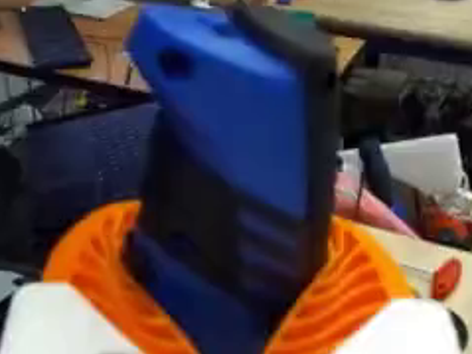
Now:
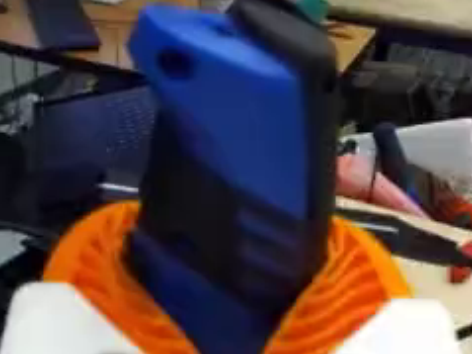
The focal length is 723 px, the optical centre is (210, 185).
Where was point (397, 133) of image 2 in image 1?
[382, 149]
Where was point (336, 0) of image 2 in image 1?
[325, 12]
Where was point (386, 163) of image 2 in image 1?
[371, 179]
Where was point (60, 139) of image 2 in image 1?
[53, 158]
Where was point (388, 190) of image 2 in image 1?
[374, 206]
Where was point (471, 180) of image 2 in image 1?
[455, 195]
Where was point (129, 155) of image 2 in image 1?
[120, 176]
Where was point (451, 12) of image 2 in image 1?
[438, 21]
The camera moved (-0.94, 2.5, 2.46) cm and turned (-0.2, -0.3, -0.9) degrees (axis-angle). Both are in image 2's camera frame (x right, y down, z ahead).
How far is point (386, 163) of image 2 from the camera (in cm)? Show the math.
In image 1: (371, 179)
Lens distortion: small
Without the rotation = (371, 179) rotated by (0.2, 0.3, 0.9) degrees = (375, 179)
Parallax in y = 179 - 163 = 16 px
Pixels from centre = 179 - 185 = -6 px
Depth = (focal length * move down - pixels from centre * move ahead) / parallax = (723 * 2.5 - (-6) * 2.46) / 16 = (1807.5 - (-14.76)) / 16 = 1822.26 / 16 = 113.9 cm
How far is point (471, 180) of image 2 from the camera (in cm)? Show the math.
In image 1: (455, 195)
Lens distortion: small
Without the rotation = (455, 195) rotated by (0.2, 0.3, 0.9) degrees = (459, 196)
Parallax in y = 196 - 180 = 16 px
Pixels from centre = 196 - 185 = 11 px
Depth = (focal length * move down - pixels from centre * move ahead) / parallax = (723 * 2.5 - 11 * 2.46) / 16 = (1807.5 - 27.06) / 16 = 1780.44 / 16 = 111.3 cm
